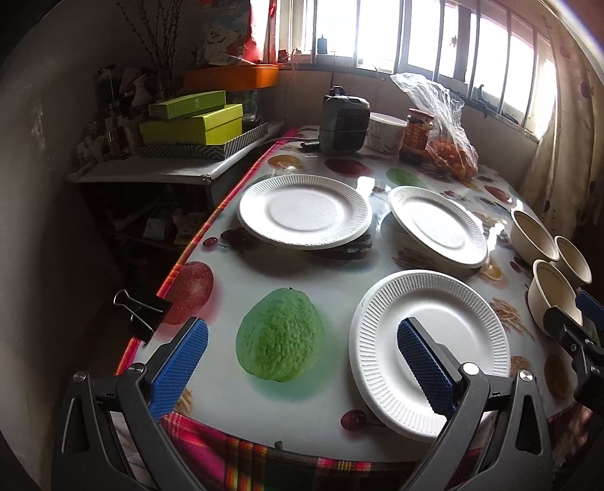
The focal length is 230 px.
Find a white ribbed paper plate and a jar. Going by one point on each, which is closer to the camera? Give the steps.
White ribbed paper plate: pixel (292, 210), depth ≈ 30.4 cm
Jar: pixel (420, 123), depth ≈ 41.4 cm
Compare the depths: 30.4 < 41.4
Closer: white ribbed paper plate
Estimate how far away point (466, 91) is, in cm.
50.2
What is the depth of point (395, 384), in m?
0.153
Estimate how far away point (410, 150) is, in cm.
46.9
